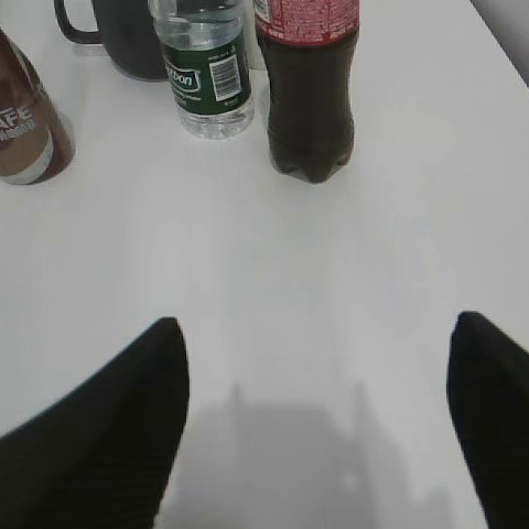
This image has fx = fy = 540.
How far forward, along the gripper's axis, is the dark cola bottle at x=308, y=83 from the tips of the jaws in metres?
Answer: About 0.248 metres
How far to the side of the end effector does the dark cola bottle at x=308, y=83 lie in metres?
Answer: Left: 0.003 metres
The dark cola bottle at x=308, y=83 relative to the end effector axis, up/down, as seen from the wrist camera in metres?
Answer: Up: 0.025 metres
